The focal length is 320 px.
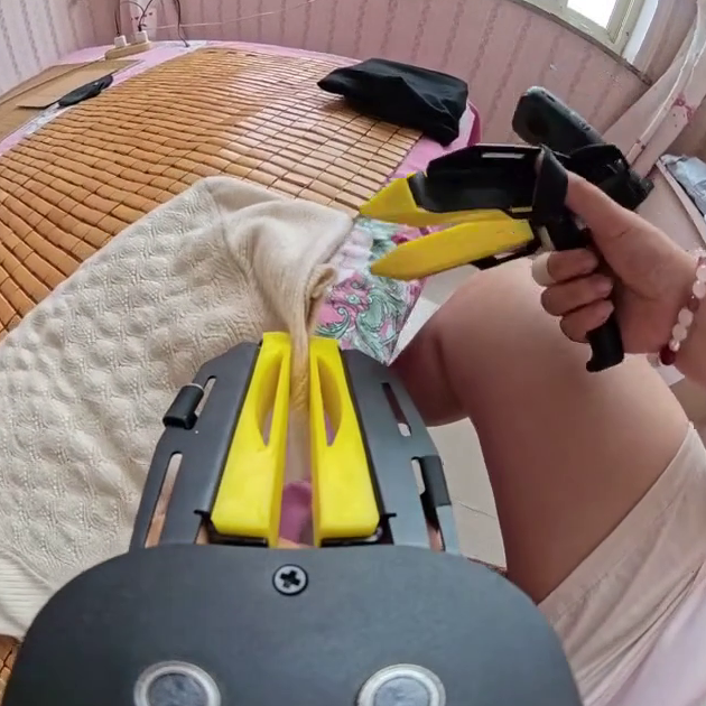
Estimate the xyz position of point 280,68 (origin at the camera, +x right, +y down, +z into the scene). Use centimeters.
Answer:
(-20.5, -94.6, 77.0)

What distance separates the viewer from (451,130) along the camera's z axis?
0.632 m

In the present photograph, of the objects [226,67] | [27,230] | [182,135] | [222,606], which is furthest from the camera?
[226,67]

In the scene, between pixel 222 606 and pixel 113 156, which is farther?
pixel 113 156

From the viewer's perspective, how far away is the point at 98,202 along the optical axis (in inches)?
16.01

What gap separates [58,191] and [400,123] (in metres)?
0.797

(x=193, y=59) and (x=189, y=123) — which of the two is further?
(x=193, y=59)

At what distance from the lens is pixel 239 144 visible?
0.522 meters

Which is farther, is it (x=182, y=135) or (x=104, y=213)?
(x=182, y=135)

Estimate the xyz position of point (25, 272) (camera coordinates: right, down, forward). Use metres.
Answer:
(-0.542, -0.128, 0.329)

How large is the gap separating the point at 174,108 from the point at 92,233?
1.637ft

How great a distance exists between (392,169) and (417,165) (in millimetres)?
74

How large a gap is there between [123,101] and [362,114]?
74.1 centimetres

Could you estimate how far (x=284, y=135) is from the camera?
55.6cm

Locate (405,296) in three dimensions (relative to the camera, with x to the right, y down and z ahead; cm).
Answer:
(7.8, -8.3, 46.5)

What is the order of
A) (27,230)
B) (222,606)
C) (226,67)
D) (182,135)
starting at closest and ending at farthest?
(222,606) < (27,230) < (182,135) < (226,67)

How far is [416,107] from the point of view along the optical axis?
0.605 m

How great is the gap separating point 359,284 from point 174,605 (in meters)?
0.410

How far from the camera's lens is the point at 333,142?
565 millimetres

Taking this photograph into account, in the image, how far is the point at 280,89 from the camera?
0.679 meters

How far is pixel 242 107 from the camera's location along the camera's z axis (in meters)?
0.604

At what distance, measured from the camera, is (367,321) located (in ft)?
1.354

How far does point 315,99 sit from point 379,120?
192mm
